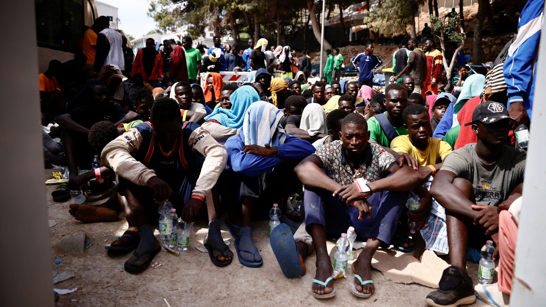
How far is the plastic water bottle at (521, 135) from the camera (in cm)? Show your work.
Edge pixels: (520, 124), (525, 150)
Real size: about 22.8 cm
Size in pixels = sqrt((525 - 520)^2 + (150 - 124)^2) = 26 px
Focal length: about 370 px
Distance = focal length * real size / size in pixels = 370 * 22.8 / 26 = 324.5 cm
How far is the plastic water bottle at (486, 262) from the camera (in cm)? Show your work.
Edge pixels: (489, 240), (485, 283)
Real size: about 34.6 cm
Size in pixels = sqrt((489 - 485)^2 + (283 - 240)^2) = 43 px
Distance = focal length * real size / size in pixels = 370 * 34.6 / 43 = 297.7 cm
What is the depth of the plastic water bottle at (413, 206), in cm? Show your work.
Edge pixels: (410, 197), (414, 233)
Real size: about 33.7 cm
Size in pixels = sqrt((414 - 410)^2 + (233 - 197)^2) = 36 px
Distance = focal length * real size / size in pixels = 370 * 33.7 / 36 = 346.4 cm
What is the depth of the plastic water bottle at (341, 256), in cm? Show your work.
Edge pixels: (344, 233), (338, 278)
Real size: about 36.5 cm
Size in pixels = sqrt((344 - 338)^2 + (278 - 233)^2) = 45 px
Distance = focal length * real size / size in pixels = 370 * 36.5 / 45 = 300.1 cm
